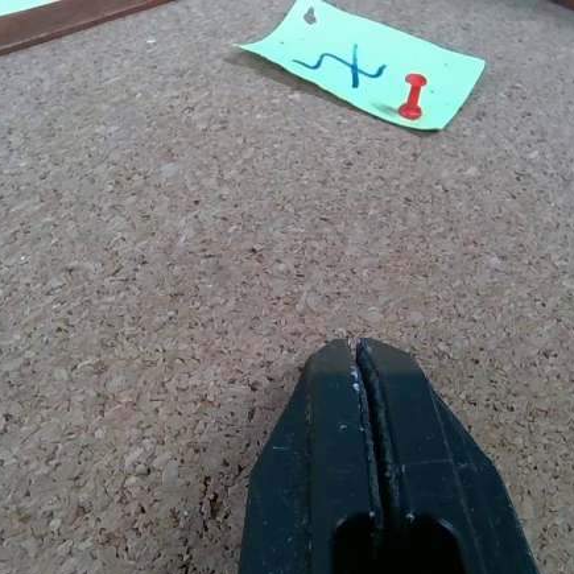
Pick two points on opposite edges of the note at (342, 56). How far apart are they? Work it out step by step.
Physical size ≈ 7.3 cm
Edge pixels: (273, 31), (464, 101)
Size in pixels = sqrt((464 - 273)^2 + (101 - 31)^2) = 203 px
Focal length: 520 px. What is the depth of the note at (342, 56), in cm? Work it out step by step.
Distance from the camera = focal length * physical size / size in pixels = 520 * 7.3 / 203 = 18.7 cm
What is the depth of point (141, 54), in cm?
17.2
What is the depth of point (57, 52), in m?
0.167
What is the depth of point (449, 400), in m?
0.106
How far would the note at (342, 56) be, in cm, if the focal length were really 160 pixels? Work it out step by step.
Distance from the camera = focal length * physical size / size in pixels = 160 * 7.3 / 203 = 5.8 cm
